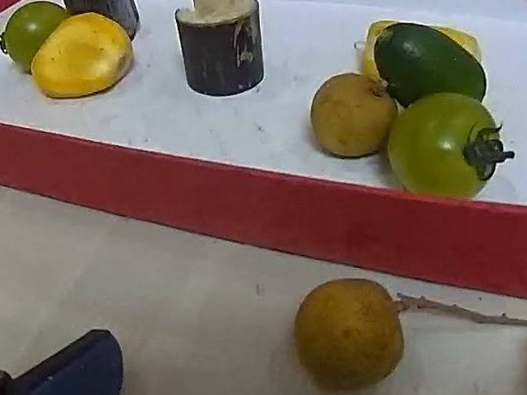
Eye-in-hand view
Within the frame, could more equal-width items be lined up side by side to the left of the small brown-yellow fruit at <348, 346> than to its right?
Yes
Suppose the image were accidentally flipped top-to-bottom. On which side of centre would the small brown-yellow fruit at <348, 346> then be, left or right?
Right
